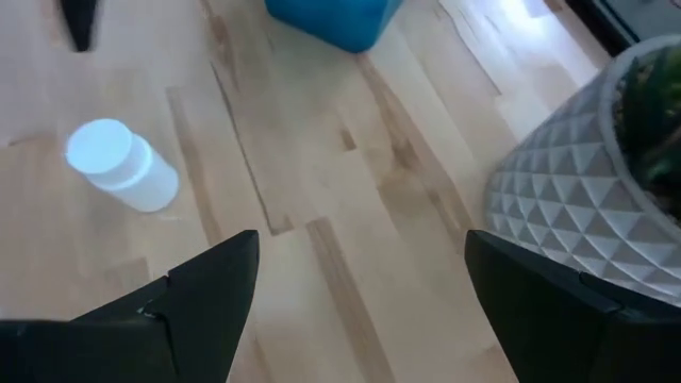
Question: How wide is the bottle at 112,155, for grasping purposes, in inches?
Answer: Approx. 1.5 in.

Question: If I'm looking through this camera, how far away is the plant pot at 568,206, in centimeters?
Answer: Approx. 17.8 cm.

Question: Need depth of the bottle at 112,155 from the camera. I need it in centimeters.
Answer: Approx. 19.5 cm.

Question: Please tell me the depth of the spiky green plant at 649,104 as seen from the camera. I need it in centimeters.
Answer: Approx. 14.7 cm.

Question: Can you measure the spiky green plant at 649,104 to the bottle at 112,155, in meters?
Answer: Approx. 0.267 m.

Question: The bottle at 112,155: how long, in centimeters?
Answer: Approx. 7.6 cm.

